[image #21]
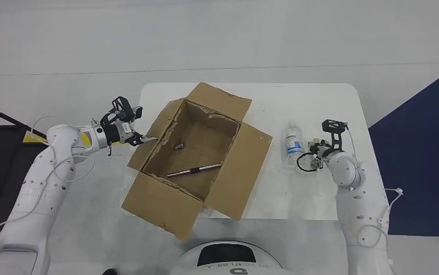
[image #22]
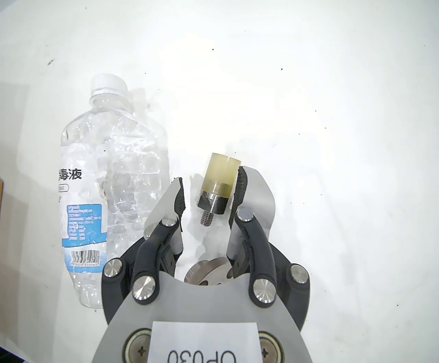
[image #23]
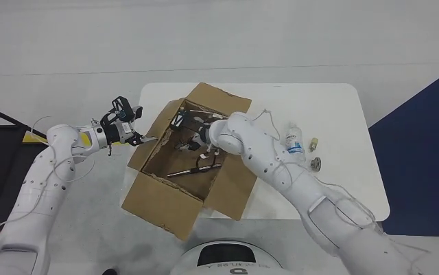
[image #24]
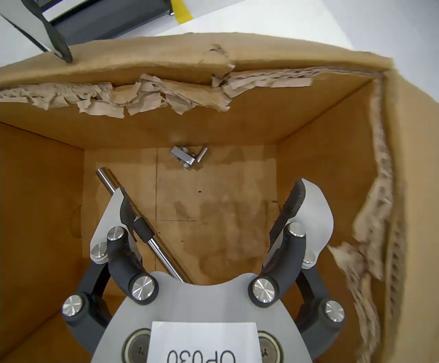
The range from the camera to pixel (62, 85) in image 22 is 19.0 cm.
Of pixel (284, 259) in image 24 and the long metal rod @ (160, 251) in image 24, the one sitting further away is the long metal rod @ (160, 251) in image 24.
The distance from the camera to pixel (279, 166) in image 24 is 22.3 cm.
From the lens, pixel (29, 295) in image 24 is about 16.1 cm away.
